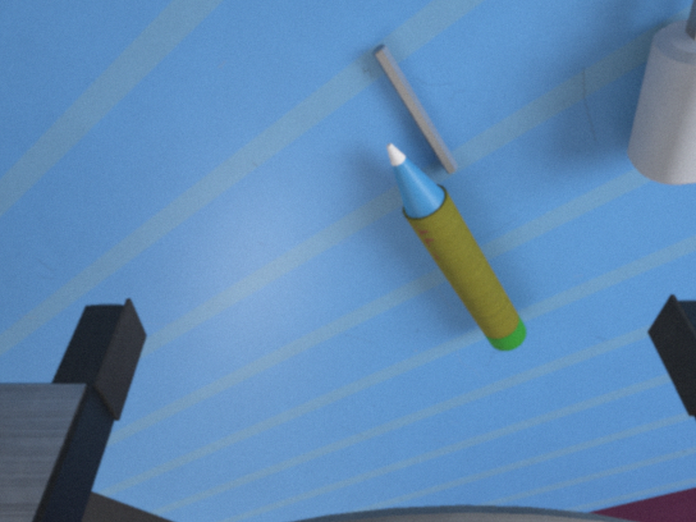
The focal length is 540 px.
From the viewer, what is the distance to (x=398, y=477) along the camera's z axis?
396 millimetres

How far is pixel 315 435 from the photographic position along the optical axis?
35.2 cm

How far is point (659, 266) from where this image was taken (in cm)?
23.7

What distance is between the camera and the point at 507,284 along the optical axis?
24.7 cm

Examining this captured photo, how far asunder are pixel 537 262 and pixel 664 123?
87 mm

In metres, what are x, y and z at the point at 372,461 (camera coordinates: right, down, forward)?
(0.017, 0.138, 0.377)

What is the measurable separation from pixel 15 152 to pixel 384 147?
0.448 ft

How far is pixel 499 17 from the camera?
0.16 metres

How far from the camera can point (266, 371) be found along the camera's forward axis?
0.30 m

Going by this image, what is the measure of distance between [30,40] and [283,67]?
0.08 m

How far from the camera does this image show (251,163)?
202 mm

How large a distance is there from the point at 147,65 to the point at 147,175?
46 mm

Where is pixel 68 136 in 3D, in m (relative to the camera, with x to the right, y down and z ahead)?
(-0.101, -0.045, 0.195)

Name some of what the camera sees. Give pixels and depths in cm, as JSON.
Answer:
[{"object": "marker", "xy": [457, 253], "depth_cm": 20.8}]

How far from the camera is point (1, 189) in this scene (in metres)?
0.21
